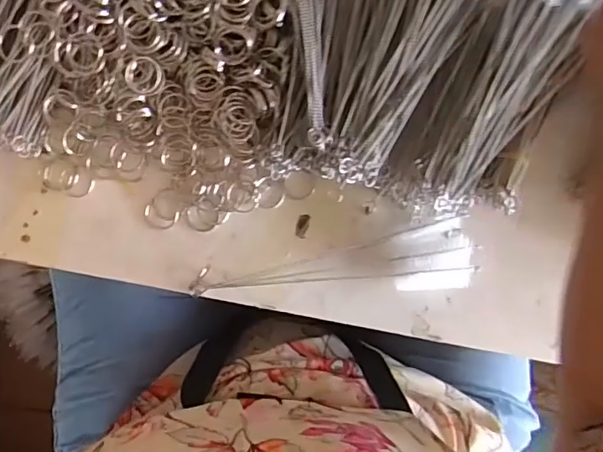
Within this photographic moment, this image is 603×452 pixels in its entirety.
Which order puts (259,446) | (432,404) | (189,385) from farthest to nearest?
1. (432,404)
2. (189,385)
3. (259,446)

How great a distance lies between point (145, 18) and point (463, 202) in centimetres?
25.9

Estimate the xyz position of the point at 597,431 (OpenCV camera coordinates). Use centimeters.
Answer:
(14.9, 10.7, 30.4)

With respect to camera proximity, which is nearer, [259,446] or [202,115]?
[259,446]

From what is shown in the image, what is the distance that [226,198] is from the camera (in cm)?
37.5

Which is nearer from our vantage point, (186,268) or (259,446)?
(259,446)

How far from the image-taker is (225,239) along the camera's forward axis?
1.252 feet

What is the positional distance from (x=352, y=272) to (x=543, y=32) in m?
0.198

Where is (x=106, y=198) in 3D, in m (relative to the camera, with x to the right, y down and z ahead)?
(-0.148, -0.021, 0.362)

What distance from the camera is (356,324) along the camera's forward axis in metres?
0.405

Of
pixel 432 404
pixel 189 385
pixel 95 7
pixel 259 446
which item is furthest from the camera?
pixel 432 404

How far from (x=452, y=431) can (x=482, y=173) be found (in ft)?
0.598

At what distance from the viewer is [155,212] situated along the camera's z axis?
0.368 meters

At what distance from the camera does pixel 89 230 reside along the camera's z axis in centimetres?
36.0

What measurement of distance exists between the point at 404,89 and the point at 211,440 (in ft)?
0.827

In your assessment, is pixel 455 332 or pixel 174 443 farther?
pixel 455 332

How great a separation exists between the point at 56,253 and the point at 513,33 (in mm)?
348

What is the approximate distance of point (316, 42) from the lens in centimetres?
35.0

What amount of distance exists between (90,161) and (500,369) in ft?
1.265

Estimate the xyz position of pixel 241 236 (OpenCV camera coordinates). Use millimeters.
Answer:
(-49, 7, 384)

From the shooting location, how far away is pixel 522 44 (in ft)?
1.167

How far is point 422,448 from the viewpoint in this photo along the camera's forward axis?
0.275 meters

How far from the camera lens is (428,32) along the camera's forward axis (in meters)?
0.353
